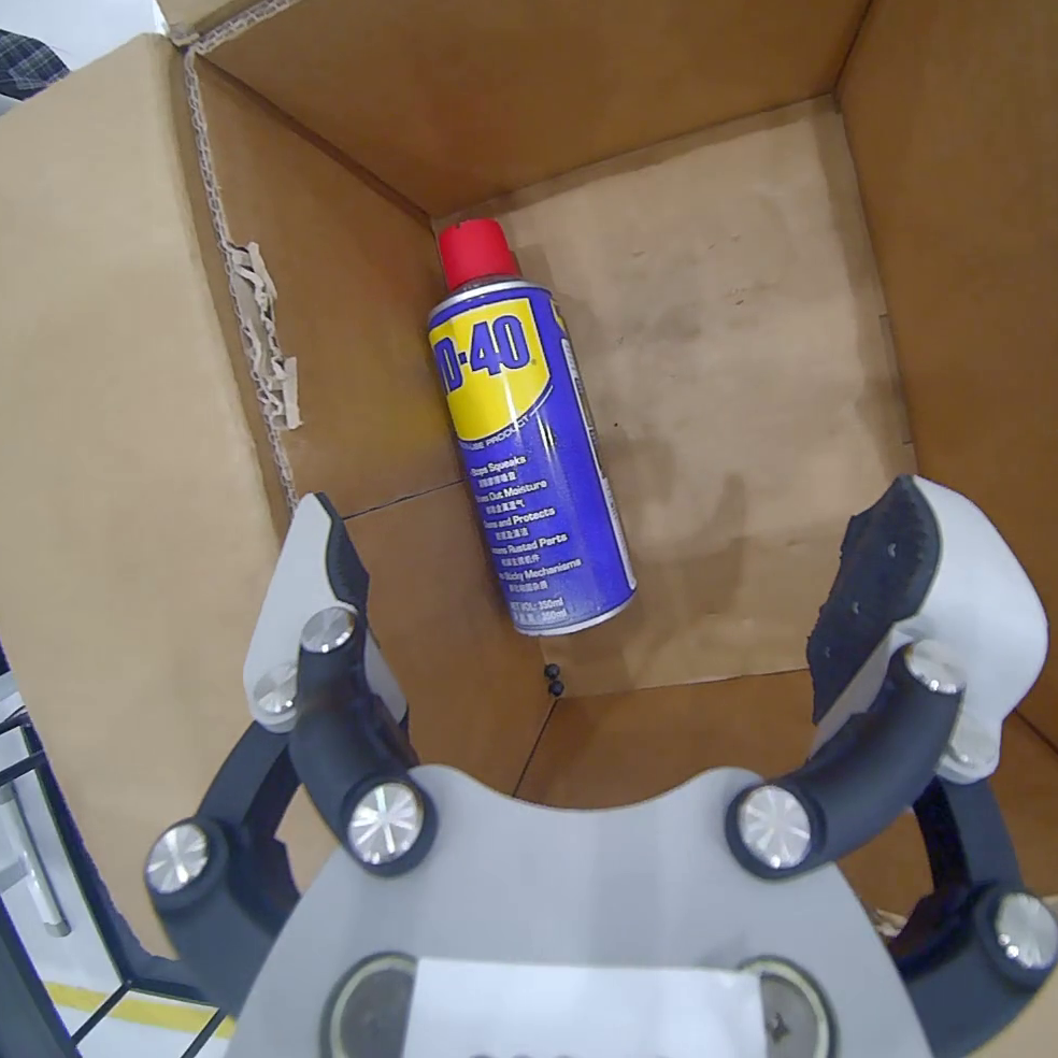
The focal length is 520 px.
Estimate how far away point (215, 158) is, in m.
0.144
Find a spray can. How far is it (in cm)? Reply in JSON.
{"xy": [525, 440], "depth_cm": 22.4}
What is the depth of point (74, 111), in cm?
13.4
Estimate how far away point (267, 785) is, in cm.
7.4
